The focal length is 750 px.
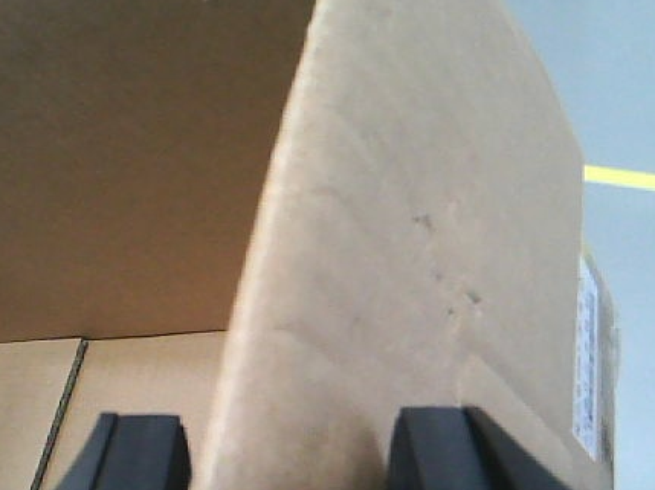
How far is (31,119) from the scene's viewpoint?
229mm

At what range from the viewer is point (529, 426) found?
0.180 m

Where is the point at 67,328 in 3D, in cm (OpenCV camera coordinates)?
(-13.5, 4.4, 38.4)

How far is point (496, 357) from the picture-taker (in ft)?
0.544

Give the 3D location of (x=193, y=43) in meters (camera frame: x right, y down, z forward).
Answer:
(-0.033, -0.050, 0.186)

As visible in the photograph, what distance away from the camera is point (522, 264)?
18.9cm

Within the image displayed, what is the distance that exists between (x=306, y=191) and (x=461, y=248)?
5.0 cm

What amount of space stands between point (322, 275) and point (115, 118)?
0.132 m

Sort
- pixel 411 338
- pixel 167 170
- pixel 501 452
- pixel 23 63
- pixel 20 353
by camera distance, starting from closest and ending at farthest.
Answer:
pixel 501 452 → pixel 411 338 → pixel 23 63 → pixel 167 170 → pixel 20 353

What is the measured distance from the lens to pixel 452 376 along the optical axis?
141 millimetres

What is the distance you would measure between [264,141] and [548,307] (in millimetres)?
121

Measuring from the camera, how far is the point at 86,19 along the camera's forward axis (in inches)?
7.11

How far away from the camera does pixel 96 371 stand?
39.6 cm

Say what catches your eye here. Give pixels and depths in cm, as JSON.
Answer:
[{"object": "white label", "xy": [585, 357], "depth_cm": 23.7}]

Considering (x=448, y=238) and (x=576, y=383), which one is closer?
(x=448, y=238)

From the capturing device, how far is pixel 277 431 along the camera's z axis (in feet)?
0.324

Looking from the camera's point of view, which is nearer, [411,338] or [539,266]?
[411,338]

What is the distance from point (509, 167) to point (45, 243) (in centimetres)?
20.7
